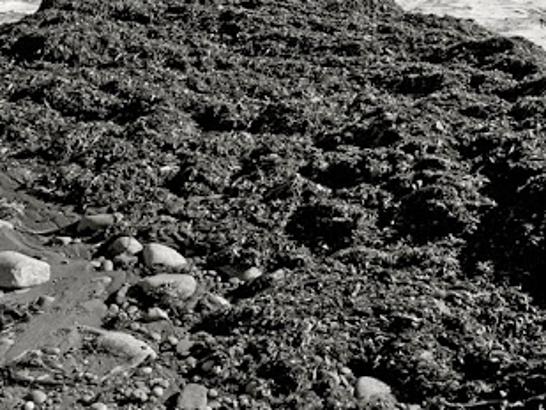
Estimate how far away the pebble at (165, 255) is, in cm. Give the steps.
Edges: (141, 255), (187, 260)
Real size ≈ 18.7 cm
Size in the image = √((187 − 141)² + (260 − 255)²) = 46 px
Focal length ≈ 780 px
Distance from the camera = focal length × real size / size in the image = 780 × 18.7 / 46 = 317.1 cm
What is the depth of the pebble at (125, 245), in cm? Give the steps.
Edges: (107, 247), (143, 246)
Real size ≈ 15.1 cm
Size in the image = √((143 − 107)² + (247 − 246)²) = 36 px
Distance from the camera = focal length × real size / size in the image = 780 × 15.1 / 36 = 327.2 cm
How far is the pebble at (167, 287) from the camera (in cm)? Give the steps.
Edges: (139, 281), (197, 289)
Real size ≈ 22.4 cm
Size in the image = √((197 − 139)² + (289 − 281)²) = 59 px
Distance from the camera = focal length × real size / size in the image = 780 × 22.4 / 59 = 296.1 cm
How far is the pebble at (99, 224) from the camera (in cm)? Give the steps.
Edges: (76, 225), (117, 220)
Real size ≈ 18.3 cm
Size in the image = √((117 − 76)² + (225 − 220)²) = 41 px
Distance from the camera = focal length × real size / size in the image = 780 × 18.3 / 41 = 348.1 cm
